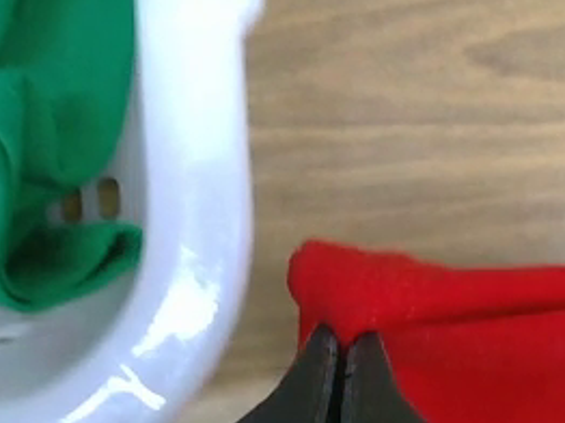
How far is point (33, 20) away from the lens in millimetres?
212

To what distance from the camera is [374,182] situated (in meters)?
0.22

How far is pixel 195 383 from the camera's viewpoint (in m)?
0.12

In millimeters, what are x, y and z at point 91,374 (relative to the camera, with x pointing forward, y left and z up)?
(118, 26, -22)

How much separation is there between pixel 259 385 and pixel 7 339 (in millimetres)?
80

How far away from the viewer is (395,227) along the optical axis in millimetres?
216

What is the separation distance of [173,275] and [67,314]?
0.05 m

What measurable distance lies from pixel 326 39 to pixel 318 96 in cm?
1.5

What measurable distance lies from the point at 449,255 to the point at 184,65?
0.376ft

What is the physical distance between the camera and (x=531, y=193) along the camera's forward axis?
0.21m

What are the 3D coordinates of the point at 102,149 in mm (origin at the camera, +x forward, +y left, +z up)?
(215, 44, 15)

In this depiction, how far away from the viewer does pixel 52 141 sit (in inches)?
7.69

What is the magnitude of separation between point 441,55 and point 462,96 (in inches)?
0.48

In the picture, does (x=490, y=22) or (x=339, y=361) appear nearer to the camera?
(x=339, y=361)

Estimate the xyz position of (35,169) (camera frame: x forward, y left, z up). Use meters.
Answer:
(0.185, 0.052, 0.009)

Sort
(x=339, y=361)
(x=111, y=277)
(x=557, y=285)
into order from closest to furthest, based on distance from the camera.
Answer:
(x=339, y=361) < (x=111, y=277) < (x=557, y=285)

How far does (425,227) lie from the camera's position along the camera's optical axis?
215 mm

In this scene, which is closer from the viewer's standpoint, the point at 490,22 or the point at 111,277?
the point at 111,277

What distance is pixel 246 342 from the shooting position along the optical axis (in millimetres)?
218

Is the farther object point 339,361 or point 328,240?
point 328,240

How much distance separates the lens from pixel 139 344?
4.60 inches

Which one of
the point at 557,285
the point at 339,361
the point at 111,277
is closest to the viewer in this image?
the point at 339,361

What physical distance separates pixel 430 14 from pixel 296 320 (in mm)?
87
